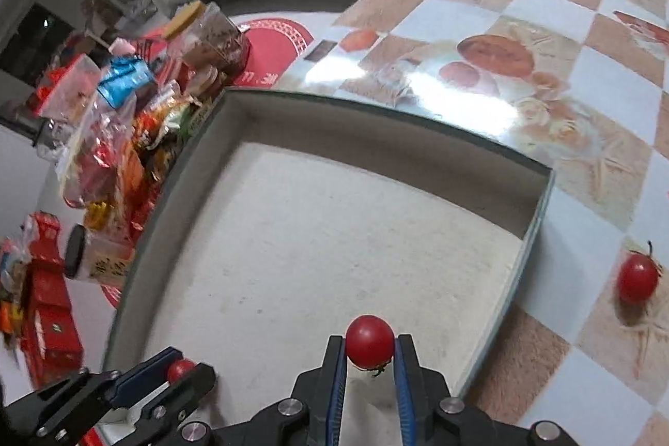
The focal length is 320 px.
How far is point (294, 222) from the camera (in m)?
0.177
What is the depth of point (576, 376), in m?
0.119
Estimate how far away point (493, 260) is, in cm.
14.1
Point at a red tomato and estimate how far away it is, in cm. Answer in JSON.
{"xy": [370, 339], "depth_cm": 11.6}
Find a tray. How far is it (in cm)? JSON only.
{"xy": [301, 215], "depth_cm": 17.6}
